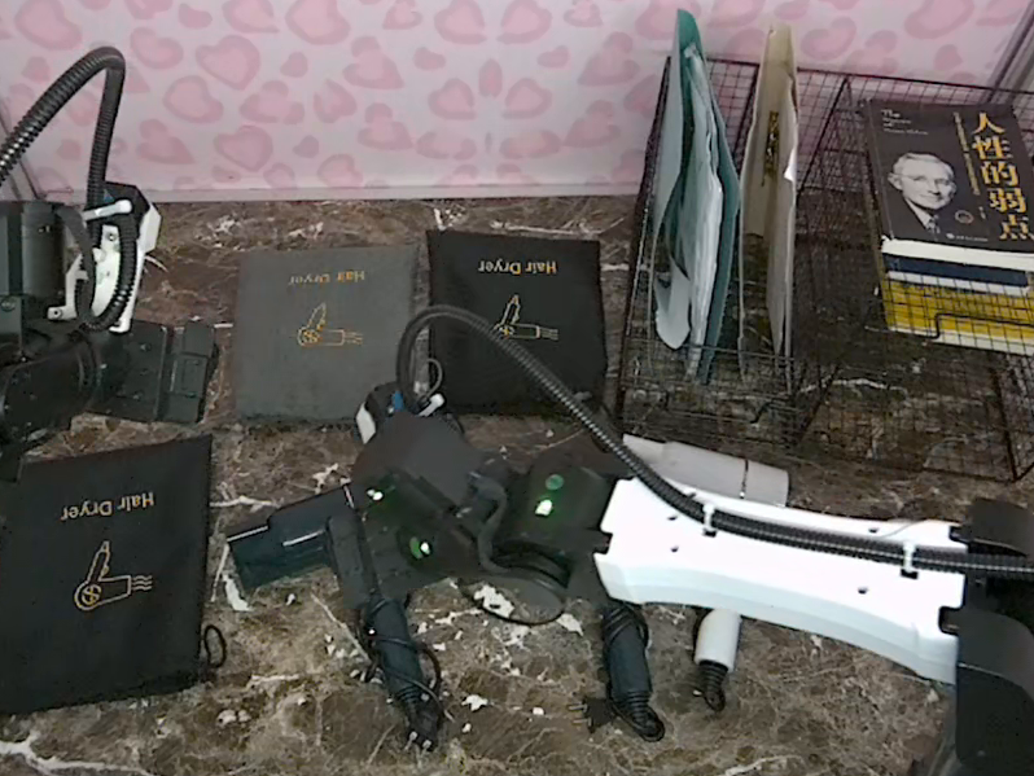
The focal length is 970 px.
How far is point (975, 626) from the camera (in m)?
0.438
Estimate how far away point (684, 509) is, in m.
0.530
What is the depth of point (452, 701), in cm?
84.4
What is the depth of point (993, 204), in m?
0.908
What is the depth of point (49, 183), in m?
1.274
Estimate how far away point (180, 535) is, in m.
0.937
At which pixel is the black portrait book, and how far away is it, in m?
(956, 183), 0.932 m
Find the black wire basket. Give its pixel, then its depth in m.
(978, 235), 0.883 m
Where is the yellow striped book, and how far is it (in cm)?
(914, 289), 99.0 cm
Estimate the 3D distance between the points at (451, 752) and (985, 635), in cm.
51.2
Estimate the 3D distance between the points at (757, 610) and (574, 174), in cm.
80.9
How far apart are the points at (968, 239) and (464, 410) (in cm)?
50.8
